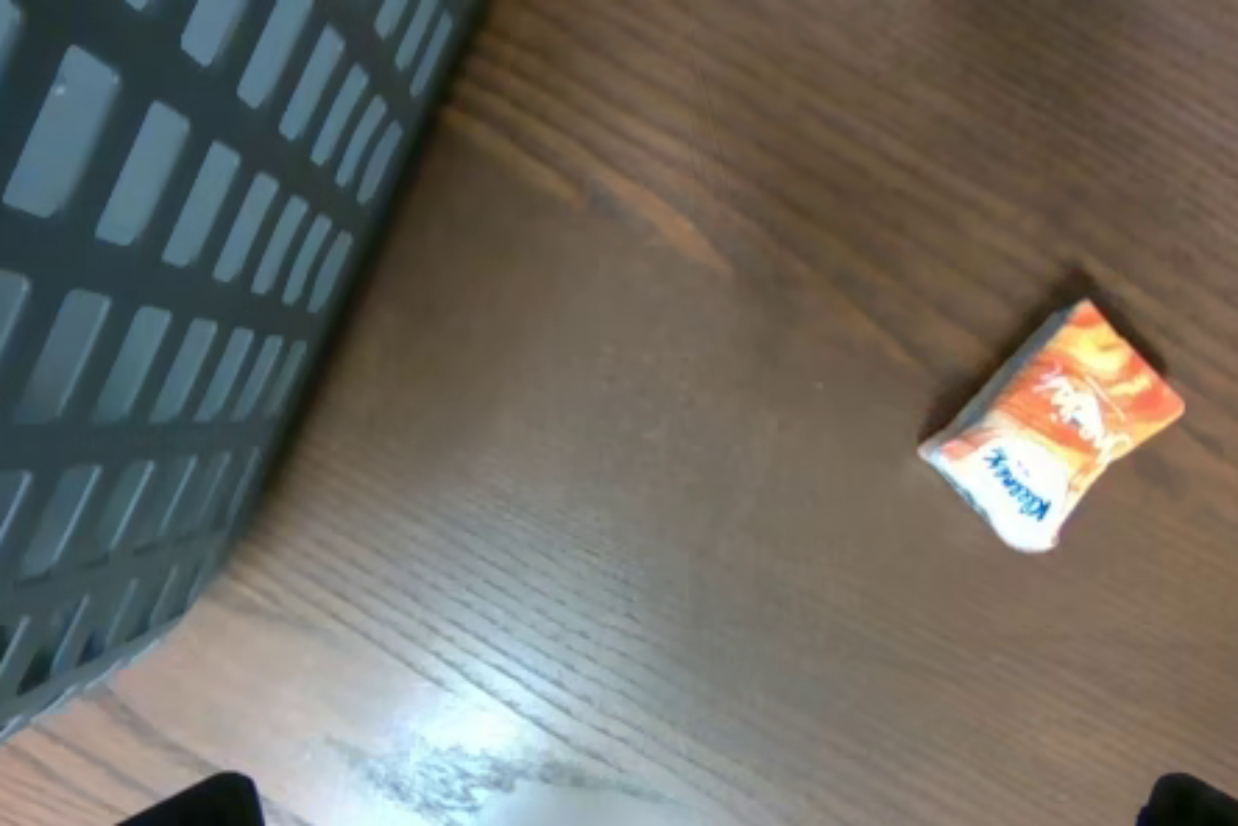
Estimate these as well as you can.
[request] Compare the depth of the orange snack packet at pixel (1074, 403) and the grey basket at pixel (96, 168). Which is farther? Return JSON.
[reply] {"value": "orange snack packet"}
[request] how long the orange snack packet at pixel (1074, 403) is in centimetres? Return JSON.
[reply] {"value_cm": 7.4}
